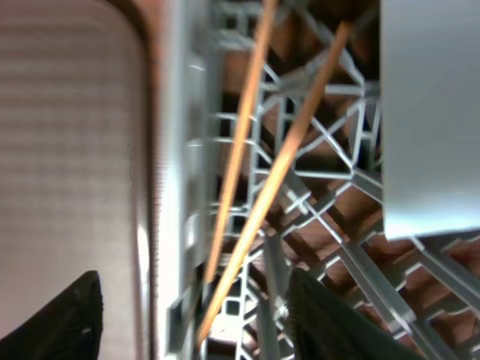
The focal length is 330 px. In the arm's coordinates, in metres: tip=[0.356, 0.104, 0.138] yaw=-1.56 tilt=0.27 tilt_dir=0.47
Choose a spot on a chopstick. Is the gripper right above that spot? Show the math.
Chopstick: pixel (283, 160)
Going straight down, the gripper lands at: (222, 190)
Error right in the image ≈ 0.032 m
Error up in the image ≈ 0.032 m
Image right, in the arm's axes = (cos(yaw), sin(yaw)) = (cos(-1.56), sin(-1.56)) = (0.011, -1.000)
Image up, in the arm's axes = (-sin(yaw), cos(yaw)) = (1.000, 0.011)
Move = error right × image right + error up × image up = 0.032 × (0.011, -1.000) + 0.032 × (1.000, 0.011) = (0.032, -0.032) m
Target = tip + move = (0.356, 0.104) + (0.032, -0.032) = (0.388, 0.072) m
Distance to move = √(0.032² + (-0.032)²) = 0.045 m
Lined up (within 0.02 m)? 0.045 ≥ 0.02, so no
